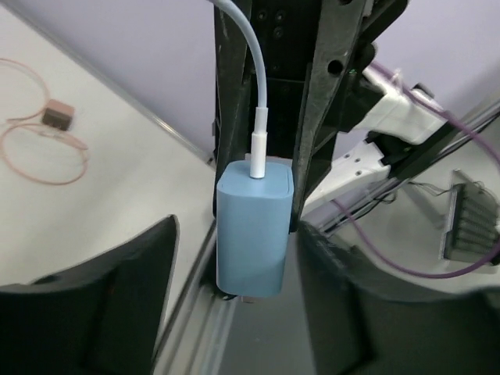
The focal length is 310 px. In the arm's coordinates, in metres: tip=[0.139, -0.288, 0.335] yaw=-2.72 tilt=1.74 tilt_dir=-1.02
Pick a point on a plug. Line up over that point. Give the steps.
Plug: pixel (255, 230)
Going straight down, the gripper lands at: (236, 225)
Error right in the picture ≈ -0.011 m (as if seen from straight overhead; perspective puts the point's pixel right of the landing spot)
Error up in the picture ≈ -0.031 m
Picture right, in the arm's axes = (cos(yaw), sin(yaw)) = (cos(-2.72), sin(-2.72)) = (-0.912, -0.409)
Picture up, in the arm's axes = (-sin(yaw), cos(yaw)) = (0.409, -0.912)
Move = error right * picture right + error up * picture up = -0.011 * (-0.912, -0.409) + (-0.031) * (0.409, -0.912) = (-0.003, 0.033) m
Goal = tip + move = (0.139, -0.288) + (-0.003, 0.033) = (0.136, -0.255) m
Distance to move = sqrt((-0.003)^2 + 0.033^2) = 0.033 m
Lined up already (within 0.02 m)? 0.033 >= 0.02, so no
